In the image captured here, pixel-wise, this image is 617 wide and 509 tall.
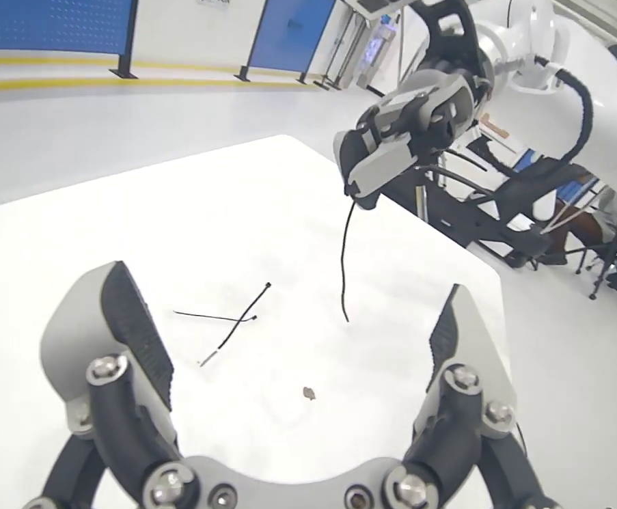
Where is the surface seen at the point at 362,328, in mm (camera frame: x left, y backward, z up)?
(-66, -397, -89)

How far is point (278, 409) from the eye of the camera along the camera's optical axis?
26.9 centimetres

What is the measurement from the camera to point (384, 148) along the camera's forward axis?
0.748ft

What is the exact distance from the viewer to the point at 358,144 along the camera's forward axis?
241 millimetres

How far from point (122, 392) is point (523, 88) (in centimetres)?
36.0

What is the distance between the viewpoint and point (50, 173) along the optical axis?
1.255m

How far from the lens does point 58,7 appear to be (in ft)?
5.228

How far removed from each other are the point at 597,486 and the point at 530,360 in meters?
0.661

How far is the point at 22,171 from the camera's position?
1199 millimetres

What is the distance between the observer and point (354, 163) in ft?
0.777

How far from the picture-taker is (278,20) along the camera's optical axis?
9.889 feet

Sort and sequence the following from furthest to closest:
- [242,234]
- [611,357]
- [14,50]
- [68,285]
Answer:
1. [611,357]
2. [14,50]
3. [242,234]
4. [68,285]

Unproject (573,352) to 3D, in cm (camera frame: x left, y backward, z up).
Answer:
(-170.7, -209.0, -63.2)

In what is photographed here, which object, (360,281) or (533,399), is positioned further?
(533,399)

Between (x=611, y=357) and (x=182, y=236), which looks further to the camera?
(x=611, y=357)

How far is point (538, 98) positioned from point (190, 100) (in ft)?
8.490

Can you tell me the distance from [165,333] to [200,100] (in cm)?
263.7
